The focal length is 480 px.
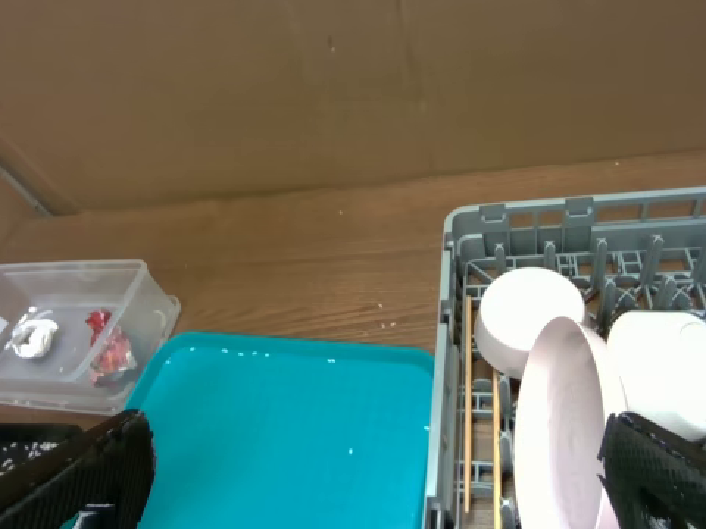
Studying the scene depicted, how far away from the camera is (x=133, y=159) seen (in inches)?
34.58

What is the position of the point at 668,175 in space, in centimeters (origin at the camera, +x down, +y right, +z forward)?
(-12.2, 43.4, 63.0)

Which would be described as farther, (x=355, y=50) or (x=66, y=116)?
(x=66, y=116)

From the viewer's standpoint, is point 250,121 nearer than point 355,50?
No

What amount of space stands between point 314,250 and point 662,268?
1.535ft

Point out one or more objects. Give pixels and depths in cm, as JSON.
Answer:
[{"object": "tissue", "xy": [31, 337], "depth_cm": 74.4}, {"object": "brown cardboard wall", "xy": [352, 88], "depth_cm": 68.0}]

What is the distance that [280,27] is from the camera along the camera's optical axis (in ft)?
2.065

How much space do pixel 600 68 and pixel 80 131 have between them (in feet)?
2.733

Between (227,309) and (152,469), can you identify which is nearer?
(152,469)

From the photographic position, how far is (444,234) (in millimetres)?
541

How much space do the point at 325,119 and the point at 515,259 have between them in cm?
35.4

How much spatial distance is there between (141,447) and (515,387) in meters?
0.451

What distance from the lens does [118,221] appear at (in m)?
0.962

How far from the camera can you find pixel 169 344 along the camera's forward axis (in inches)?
26.59

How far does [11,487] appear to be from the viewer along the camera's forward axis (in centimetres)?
6.5

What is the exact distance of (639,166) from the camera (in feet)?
2.151

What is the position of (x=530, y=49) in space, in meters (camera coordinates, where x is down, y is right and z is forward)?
(-0.272, 0.224, 0.587)

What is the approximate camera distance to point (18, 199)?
3.510ft
